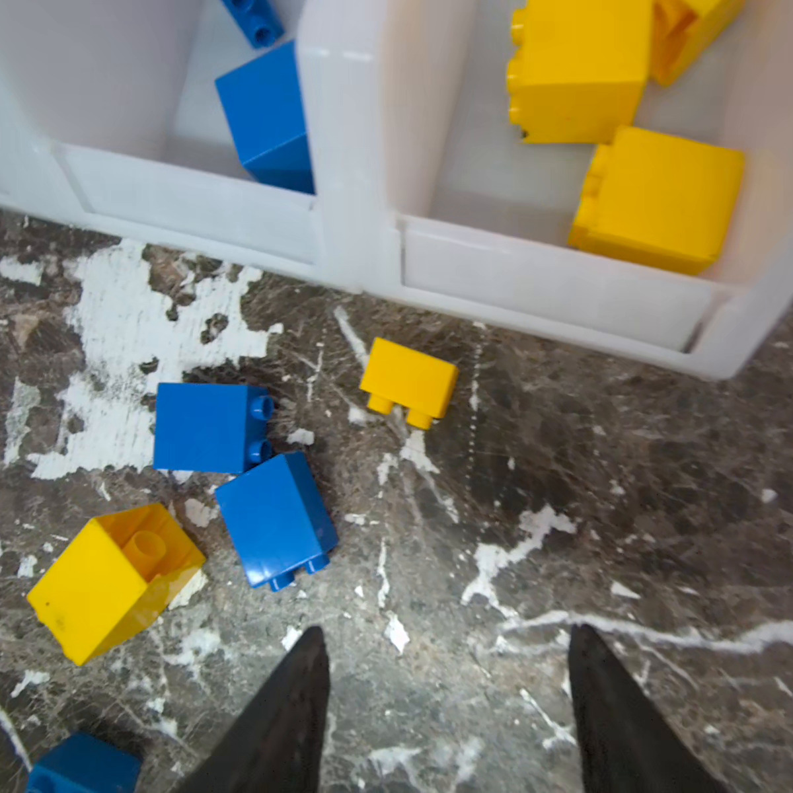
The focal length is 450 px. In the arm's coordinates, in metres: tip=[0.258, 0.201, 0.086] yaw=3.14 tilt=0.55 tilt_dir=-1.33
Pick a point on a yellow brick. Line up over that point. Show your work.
Yellow brick: pixel (579, 64)
Where the gripper would land: (470, 551)
Offset right in the picture ≈ 0.039 m
Offset up in the picture ≈ 0.149 m
Picture right, in the arm's axes = (cos(yaw), sin(yaw)) = (cos(3.14), sin(3.14)) = (-1.000, 0.002)
Picture up, in the arm's axes = (-sin(yaw), cos(yaw)) = (-0.002, -1.000)
Move = offset right · picture right + offset up · picture up = 0.039 · (-1.000, 0.002) + 0.149 · (-0.002, -1.000) = (-0.039, -0.149) m
Target = tip + move = (0.258, 0.201) + (-0.039, -0.149) = (0.219, 0.052) m
Length of the move = √((-0.039)² + (-0.149)²) = 0.154 m
Already lined up (within 0.02 m)? 0.154 ≥ 0.02, so no
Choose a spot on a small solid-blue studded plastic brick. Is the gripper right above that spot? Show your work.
Small solid-blue studded plastic brick: pixel (209, 419)
Where the gripper would land: (470, 551)
Offset right in the picture ≈ -0.098 m
Offset up in the picture ≈ 0.047 m
Picture right, in the arm's axes = (cos(yaw), sin(yaw)) = (cos(3.14), sin(3.14)) = (-1.000, 0.002)
Picture up, in the arm's axes = (-sin(yaw), cos(yaw)) = (-0.002, -1.000)
Move = offset right · picture right + offset up · picture up = -0.098 · (-1.000, 0.002) + 0.047 · (-0.002, -1.000) = (0.098, -0.047) m
Target = tip + move = (0.258, 0.201) + (0.098, -0.047) = (0.356, 0.154) m
Length of the move = √(0.098² + (-0.047)²) = 0.109 m
Lined up (within 0.02 m)? 0.109 ≥ 0.02, so no
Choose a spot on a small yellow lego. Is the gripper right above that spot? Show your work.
Small yellow lego: pixel (125, 566)
Where the gripper would land: (470, 551)
Offset right in the picture ≈ -0.118 m
Offset up in the picture ≈ -0.001 m
Picture right, in the arm's axes = (cos(yaw), sin(yaw)) = (cos(3.14), sin(3.14)) = (-1.000, 0.002)
Picture up, in the arm's axes = (-sin(yaw), cos(yaw)) = (-0.002, -1.000)
Move = offset right · picture right + offset up · picture up = -0.118 · (-1.000, 0.002) + (-0.001) · (-0.002, -1.000) = (0.118, 0.001) m
Target = tip + move = (0.258, 0.201) + (0.118, 0.001) = (0.376, 0.202) m
Length of the move = √(0.118² + 0.001²) = 0.118 m
Lined up (within 0.02 m)? 0.118 ≥ 0.02, so no
